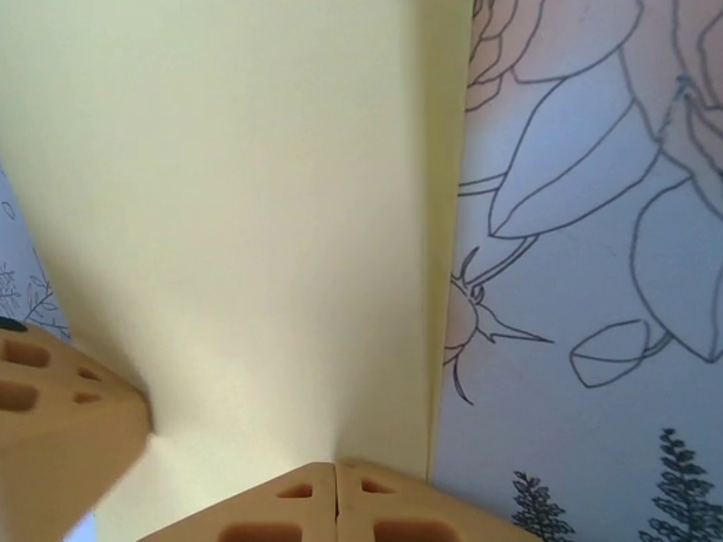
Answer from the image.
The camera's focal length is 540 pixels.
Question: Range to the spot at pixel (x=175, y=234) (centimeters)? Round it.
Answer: Around 10 centimeters

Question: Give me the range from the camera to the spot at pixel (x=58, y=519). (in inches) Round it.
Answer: Around 4 inches

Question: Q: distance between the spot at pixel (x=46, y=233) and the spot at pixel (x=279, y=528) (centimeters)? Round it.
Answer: Around 10 centimeters

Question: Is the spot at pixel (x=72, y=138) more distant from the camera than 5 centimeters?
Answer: Yep

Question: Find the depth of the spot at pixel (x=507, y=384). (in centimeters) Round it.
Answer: Around 7 centimeters

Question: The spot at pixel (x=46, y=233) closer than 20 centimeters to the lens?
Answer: Yep

